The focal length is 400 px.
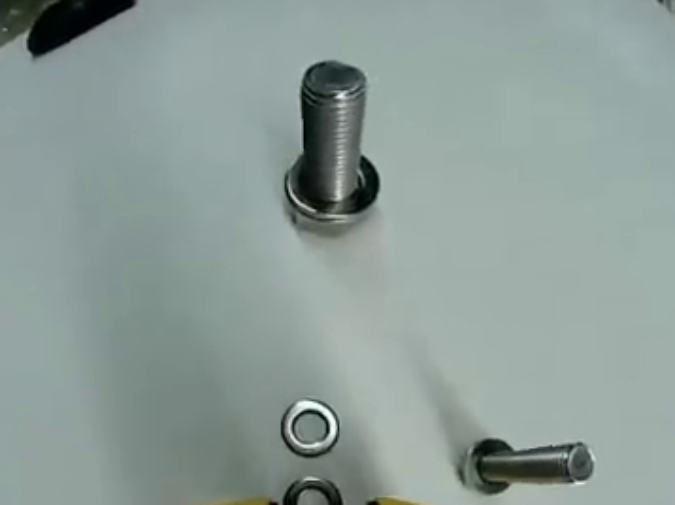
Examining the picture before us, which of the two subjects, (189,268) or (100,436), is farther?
(189,268)

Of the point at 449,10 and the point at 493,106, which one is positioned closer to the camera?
the point at 493,106

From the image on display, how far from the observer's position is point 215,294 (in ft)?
0.478

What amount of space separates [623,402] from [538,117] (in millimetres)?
163

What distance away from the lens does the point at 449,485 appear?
0.377ft

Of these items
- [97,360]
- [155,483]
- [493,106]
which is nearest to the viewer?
[155,483]

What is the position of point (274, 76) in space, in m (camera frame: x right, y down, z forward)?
(-0.034, -0.104, 0.214)

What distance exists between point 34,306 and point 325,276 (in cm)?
13.1

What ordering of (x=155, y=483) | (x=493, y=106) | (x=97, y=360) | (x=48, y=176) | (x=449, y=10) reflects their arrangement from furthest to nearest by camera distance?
(x=449, y=10), (x=493, y=106), (x=48, y=176), (x=97, y=360), (x=155, y=483)

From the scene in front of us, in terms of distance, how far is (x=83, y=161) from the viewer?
183 mm

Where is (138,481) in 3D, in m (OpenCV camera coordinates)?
(-0.069, 0.078, 0.109)

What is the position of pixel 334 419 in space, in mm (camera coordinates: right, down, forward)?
(0, 55, 124)

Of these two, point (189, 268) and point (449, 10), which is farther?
point (449, 10)

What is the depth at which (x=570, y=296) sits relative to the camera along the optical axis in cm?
15.3

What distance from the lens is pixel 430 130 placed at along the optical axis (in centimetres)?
19.5

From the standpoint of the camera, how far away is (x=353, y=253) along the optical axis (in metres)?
0.157

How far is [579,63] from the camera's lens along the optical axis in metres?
0.260

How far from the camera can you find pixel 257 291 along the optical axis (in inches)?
5.79

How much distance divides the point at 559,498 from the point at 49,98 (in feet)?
1.219

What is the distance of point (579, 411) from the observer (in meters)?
0.128

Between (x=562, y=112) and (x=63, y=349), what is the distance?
0.301m

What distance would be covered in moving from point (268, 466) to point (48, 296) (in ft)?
0.402

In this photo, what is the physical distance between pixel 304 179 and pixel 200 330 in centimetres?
6.7
